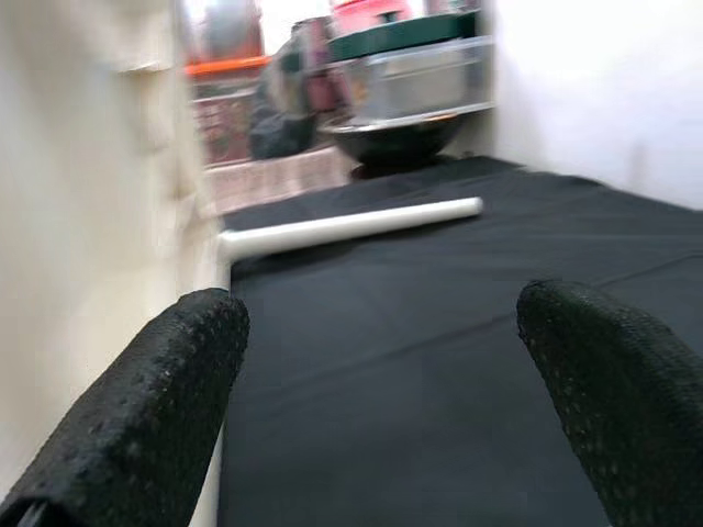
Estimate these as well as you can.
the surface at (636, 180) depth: 638 mm
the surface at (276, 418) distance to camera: 311 mm
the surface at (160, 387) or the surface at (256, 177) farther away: the surface at (256, 177)
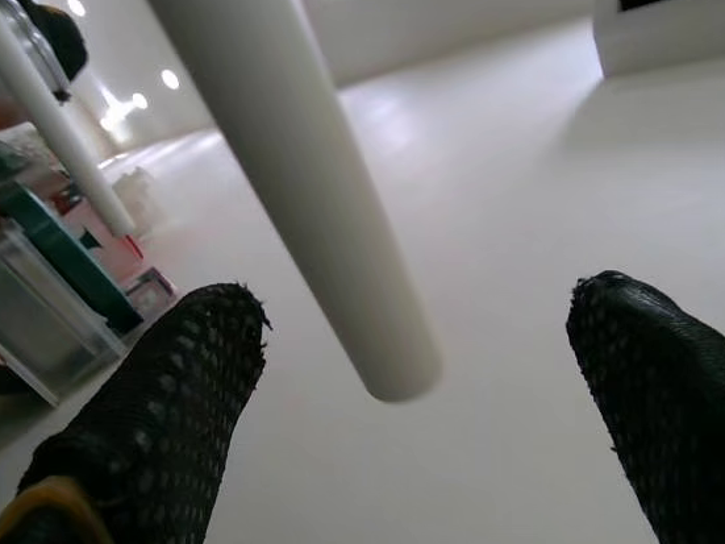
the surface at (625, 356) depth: 79 mm
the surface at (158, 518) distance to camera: 62 mm
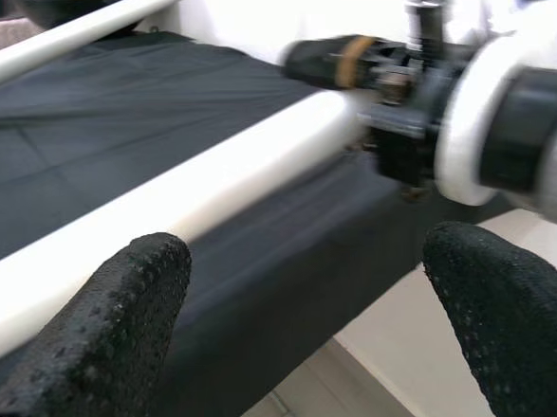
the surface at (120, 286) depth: 69 mm
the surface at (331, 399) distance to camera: 842 mm
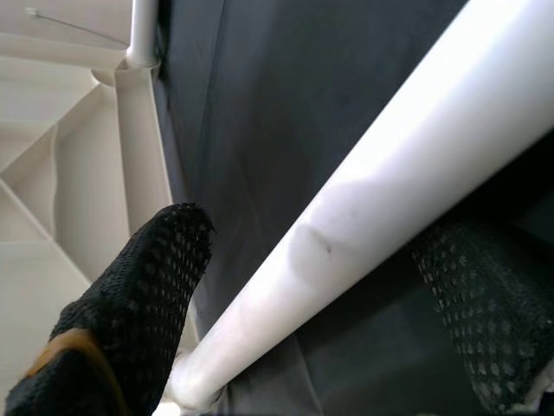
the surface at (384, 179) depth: 74 mm
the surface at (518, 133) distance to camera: 67 mm
